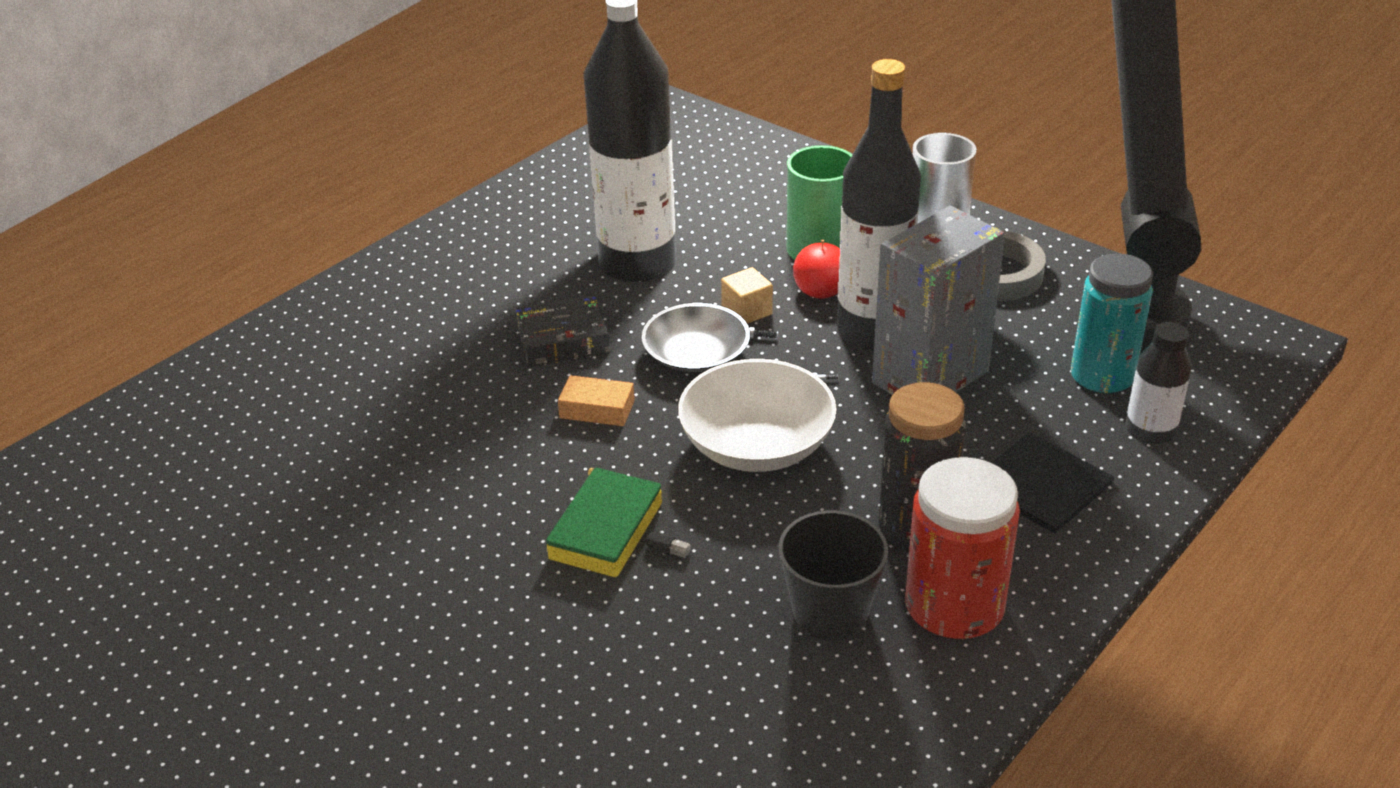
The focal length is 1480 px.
(1) what depth is the mug at <814, 197> at
Solution: ~1.60 meters
(2) In this picture, how far from the camera is the spot at <1310, 26>?
Solution: ~3.86 meters
(3) Which is further into the scene, the bottle at <874, 204> or the spot at <512, 78>?
Solution: the spot at <512, 78>
(4) How far away does the jar at <1112, 323> sit from the point where this was shot?
Solution: ~1.41 meters
(5) The spot at <856, 426> — depth?
Solution: ~1.44 meters
(6) Checking: how far is the spot at <1076, 420> from my camera right now?
Solution: ~1.43 meters
